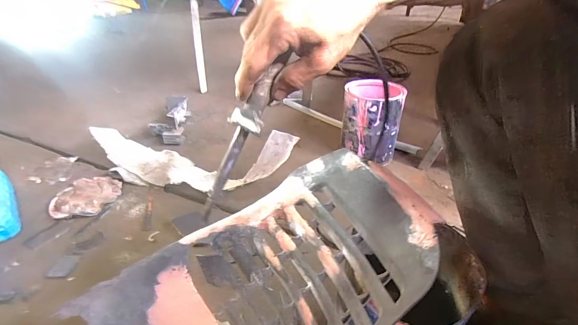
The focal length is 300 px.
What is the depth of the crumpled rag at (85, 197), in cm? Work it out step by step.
Edges: (50, 200), (121, 194)
Actual size ≈ 17.9 cm
Size in pixels = √((121 − 50)² + (200 − 194)²) = 71 px
Distance = focal length × actual size / size in pixels = 300 × 17.9 / 71 = 75.6 cm
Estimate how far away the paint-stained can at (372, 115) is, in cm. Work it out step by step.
Edges: (377, 79), (378, 163)
Actual size ≈ 24.6 cm
Size in pixels = √((378 − 377)² + (163 − 79)²) = 84 px
Distance = focal length × actual size / size in pixels = 300 × 24.6 / 84 = 87.9 cm
